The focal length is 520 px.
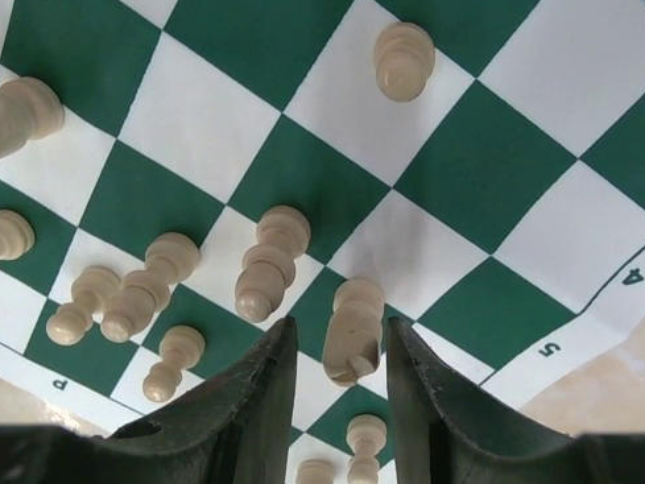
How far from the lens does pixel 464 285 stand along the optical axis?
0.17m

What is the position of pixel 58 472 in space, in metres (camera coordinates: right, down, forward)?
(-0.016, 0.014, 0.033)

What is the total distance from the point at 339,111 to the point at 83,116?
76mm

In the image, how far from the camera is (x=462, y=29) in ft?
0.42

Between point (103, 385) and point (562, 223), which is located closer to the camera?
point (562, 223)

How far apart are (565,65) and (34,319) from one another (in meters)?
0.20

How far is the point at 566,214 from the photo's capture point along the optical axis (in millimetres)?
148

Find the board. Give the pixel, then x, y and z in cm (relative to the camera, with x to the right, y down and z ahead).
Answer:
(487, 189), at (4.8, -1.5, 14.8)

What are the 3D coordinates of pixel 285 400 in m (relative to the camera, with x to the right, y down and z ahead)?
(-0.008, 0.036, 0.116)

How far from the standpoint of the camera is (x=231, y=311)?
0.610 ft

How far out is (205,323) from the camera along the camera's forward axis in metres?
0.19

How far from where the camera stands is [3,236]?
6.74 inches

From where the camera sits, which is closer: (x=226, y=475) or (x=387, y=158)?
(x=226, y=475)

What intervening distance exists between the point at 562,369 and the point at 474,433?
0.13 meters

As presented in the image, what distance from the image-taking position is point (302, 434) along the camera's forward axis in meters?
0.21

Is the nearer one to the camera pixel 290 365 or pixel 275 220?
pixel 290 365

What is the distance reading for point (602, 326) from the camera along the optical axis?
0.538ft
